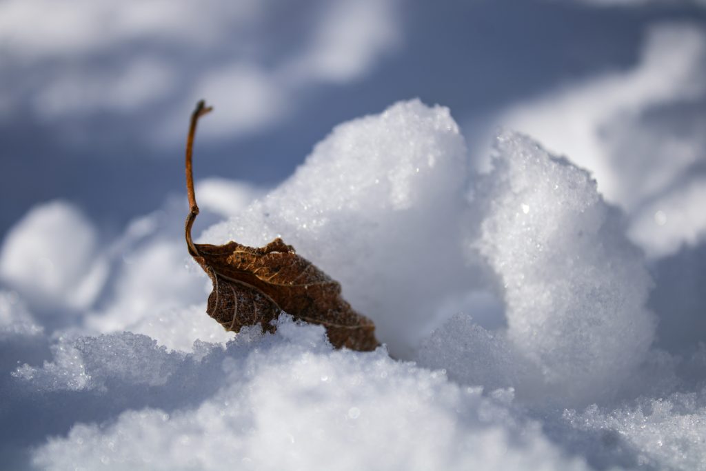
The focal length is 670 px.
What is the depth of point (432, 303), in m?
0.230
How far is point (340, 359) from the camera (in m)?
0.141
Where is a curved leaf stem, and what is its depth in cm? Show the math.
Position in the image: (189, 174)
Endpoints: (189, 252), (199, 101)
Span in the image = √((199 - 189)² + (252 - 101)²) = 151 px
Physical span ≈ 3.3 cm
Distance from the camera = focal length · physical span / span in the image = 670 · 3.3 / 151 = 14.6 cm
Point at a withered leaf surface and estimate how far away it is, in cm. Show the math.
Position in the image: (272, 283)
Endpoints: (187, 217), (372, 349)
Span in the image = √((372 - 187)² + (349 - 217)²) = 227 px
Physical span ≈ 5.7 cm
Distance from the camera = focal length · physical span / span in the image = 670 · 5.7 / 227 = 16.8 cm
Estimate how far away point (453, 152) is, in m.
0.219
